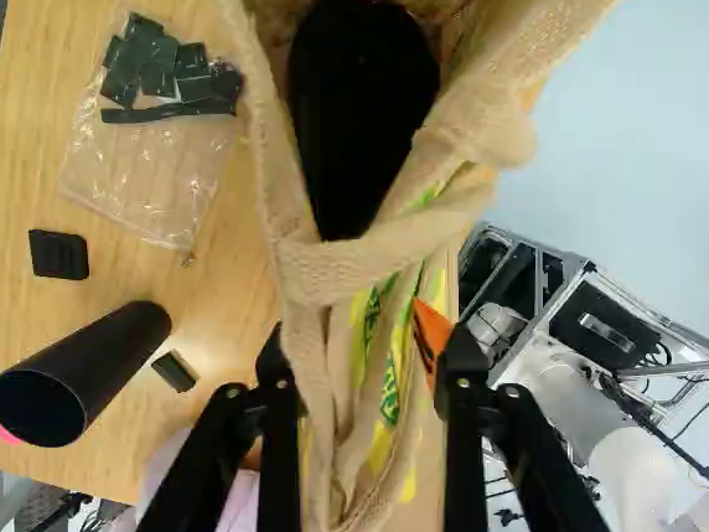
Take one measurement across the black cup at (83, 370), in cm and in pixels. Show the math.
Real size: about 7.7 cm
Edges: (66, 338), (104, 407)
Apparent size = sqrt((104 - 66)^2 + (407 - 338)^2) = 79 px
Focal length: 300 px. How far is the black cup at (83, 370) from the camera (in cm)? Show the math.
Distance = focal length * real size / apparent size = 300 * 7.7 / 79 = 29.2 cm
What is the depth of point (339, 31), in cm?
28.2
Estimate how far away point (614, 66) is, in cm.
98.1
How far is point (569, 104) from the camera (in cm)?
101.0
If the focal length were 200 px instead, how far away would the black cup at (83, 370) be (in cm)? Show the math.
Distance = focal length * real size / apparent size = 200 * 7.7 / 79 = 19.5 cm
